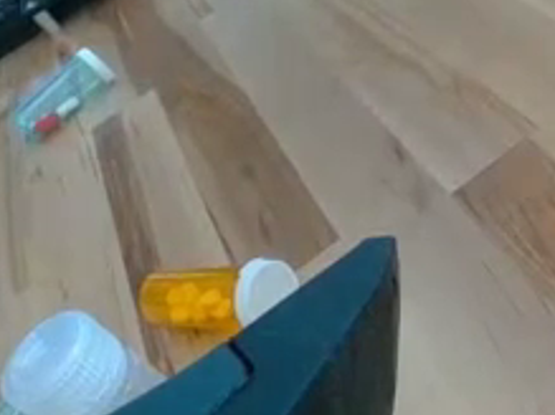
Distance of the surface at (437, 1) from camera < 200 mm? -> No.
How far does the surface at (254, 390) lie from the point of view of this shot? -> Approximately 69 mm.
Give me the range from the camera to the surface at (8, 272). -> Approximately 454 mm.
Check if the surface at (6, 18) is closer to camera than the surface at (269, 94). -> No.
